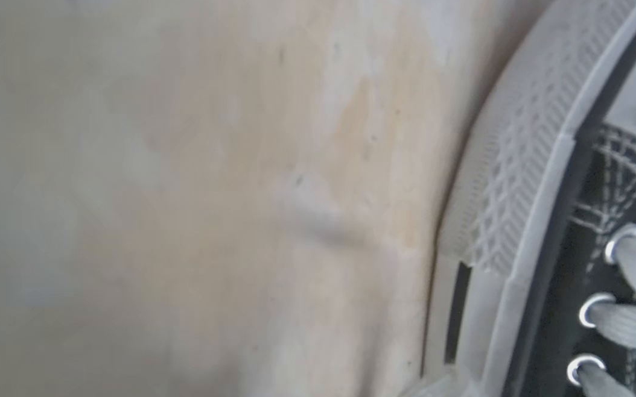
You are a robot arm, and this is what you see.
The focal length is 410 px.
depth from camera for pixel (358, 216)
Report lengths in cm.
8.5 cm

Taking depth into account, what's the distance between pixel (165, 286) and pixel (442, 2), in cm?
7.8 cm

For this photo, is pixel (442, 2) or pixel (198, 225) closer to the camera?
Pixel (198, 225)

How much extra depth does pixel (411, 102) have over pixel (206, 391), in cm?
2.6 cm

